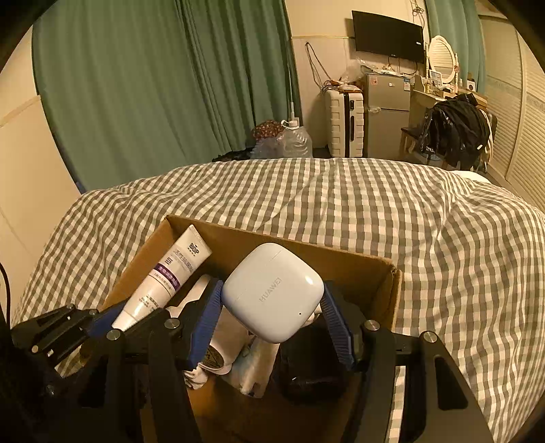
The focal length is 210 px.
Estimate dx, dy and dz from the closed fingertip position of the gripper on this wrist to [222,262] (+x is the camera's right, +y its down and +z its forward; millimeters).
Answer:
(-52, -3, 77)

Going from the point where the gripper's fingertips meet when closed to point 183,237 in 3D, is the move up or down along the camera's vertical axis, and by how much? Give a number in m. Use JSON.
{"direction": "up", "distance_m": 0.029}

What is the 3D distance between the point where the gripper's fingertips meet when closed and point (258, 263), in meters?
0.027

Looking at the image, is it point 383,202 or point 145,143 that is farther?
point 145,143

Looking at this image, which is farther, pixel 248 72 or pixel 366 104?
pixel 248 72

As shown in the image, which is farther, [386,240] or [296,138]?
[296,138]

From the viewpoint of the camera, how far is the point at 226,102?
1798 mm

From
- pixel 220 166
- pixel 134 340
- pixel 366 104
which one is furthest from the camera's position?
pixel 366 104

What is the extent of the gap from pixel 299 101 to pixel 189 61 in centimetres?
114.9

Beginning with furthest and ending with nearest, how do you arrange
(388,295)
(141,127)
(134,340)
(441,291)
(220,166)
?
1. (141,127)
2. (220,166)
3. (441,291)
4. (388,295)
5. (134,340)

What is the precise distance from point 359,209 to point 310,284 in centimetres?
17.8

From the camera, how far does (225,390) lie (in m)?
0.170

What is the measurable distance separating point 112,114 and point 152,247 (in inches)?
41.40

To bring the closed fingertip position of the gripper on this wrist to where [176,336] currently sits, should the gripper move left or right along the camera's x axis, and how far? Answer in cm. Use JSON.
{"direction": "left", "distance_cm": 3.9}

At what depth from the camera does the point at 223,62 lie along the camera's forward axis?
1.495 meters

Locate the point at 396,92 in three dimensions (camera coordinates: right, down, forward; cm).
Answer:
(99.0, -109.1, 120.1)

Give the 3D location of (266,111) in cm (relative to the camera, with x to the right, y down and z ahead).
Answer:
(-6.3, -121.4, 193.2)

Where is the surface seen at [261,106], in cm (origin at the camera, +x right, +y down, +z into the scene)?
(-11.4, -124.6, 188.5)

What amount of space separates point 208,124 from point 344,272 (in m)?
2.155

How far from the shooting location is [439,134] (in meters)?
0.792

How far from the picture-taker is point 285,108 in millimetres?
1859

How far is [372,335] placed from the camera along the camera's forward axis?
69 millimetres

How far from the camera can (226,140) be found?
2.052 metres

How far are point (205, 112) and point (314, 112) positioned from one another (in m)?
1.071

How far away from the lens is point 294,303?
0.102 m

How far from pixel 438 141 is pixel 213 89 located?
1926 millimetres

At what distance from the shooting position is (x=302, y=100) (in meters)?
1.718
